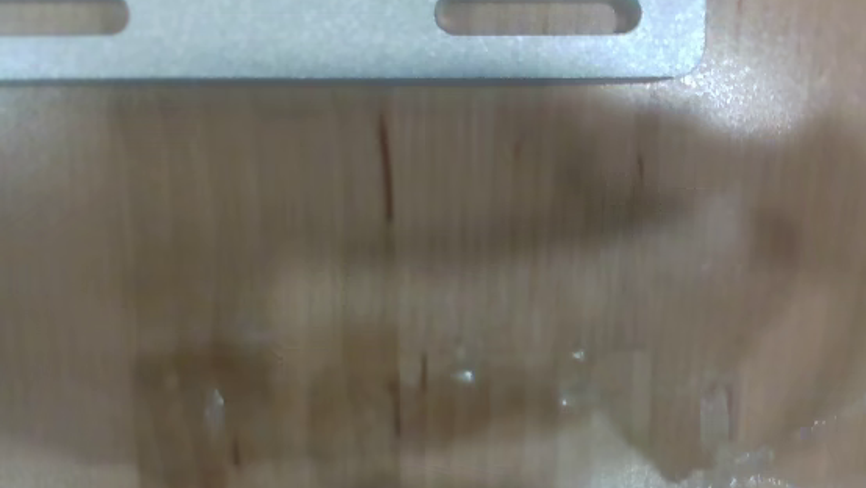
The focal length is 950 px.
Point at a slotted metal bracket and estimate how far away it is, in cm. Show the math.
Position in the image: (203, 19)
Edges: (128, 22), (704, 22)
Size in pixels = 704 − 128 = 576 px
Actual size ≈ 8.7 cm
Depth = focal length × actual size / size in pixels = 950 × 8.7 / 576 = 14.3 cm
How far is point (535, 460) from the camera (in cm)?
16.7
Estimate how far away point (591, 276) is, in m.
0.161
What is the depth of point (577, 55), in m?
0.150
